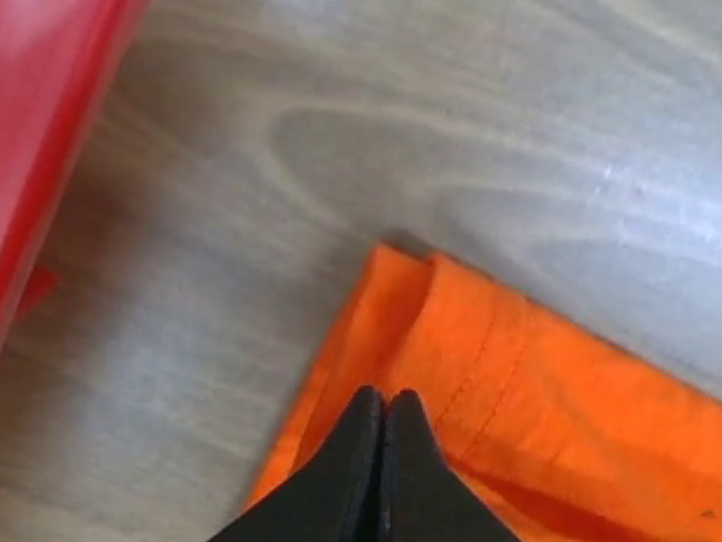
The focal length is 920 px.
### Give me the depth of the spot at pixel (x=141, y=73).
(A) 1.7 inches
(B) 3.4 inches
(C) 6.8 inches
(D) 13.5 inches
(C)

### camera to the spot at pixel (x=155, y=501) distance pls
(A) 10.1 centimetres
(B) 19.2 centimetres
(B)

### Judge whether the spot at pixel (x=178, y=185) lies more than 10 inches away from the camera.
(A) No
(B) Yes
(A)

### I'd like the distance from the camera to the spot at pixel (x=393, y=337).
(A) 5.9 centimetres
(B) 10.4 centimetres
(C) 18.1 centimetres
(C)

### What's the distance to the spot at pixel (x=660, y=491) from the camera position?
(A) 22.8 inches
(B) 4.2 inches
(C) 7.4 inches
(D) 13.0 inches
(C)

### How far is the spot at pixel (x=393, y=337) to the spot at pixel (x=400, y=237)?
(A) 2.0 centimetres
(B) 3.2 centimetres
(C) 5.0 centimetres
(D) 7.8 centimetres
(A)

